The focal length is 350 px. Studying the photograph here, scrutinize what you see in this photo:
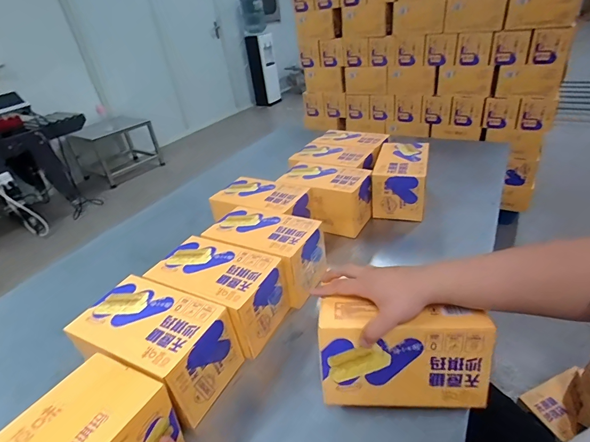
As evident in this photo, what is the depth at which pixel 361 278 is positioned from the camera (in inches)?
19.44

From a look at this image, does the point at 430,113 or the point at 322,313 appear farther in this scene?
the point at 430,113

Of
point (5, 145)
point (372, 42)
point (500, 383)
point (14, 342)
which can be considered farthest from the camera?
point (5, 145)

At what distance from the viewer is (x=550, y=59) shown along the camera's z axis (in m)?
1.166

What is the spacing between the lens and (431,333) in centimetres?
43.0

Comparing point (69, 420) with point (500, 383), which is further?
point (500, 383)

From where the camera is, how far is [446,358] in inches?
17.34

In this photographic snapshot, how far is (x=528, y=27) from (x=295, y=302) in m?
1.218

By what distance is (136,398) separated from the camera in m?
0.437

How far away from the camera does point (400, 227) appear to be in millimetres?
904

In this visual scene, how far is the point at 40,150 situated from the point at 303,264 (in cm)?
227.1

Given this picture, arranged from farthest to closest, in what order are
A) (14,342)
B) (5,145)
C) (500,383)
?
(5,145)
(500,383)
(14,342)

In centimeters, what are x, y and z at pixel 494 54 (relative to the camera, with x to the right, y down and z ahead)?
(77.4, -64.4, 131.0)

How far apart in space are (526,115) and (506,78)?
0.169 metres

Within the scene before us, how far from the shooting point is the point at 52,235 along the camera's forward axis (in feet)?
7.348

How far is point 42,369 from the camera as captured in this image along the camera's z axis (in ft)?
2.270

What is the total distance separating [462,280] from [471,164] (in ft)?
2.527

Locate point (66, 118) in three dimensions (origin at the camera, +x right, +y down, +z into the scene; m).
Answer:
(-1.514, -0.683, 2.391)

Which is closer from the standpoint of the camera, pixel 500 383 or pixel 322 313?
pixel 322 313

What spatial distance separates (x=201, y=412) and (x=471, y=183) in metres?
0.876

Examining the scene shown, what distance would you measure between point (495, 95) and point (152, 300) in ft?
4.886

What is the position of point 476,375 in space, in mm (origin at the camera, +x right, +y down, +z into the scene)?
(237, 201, 441)

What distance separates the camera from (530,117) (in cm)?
134.4
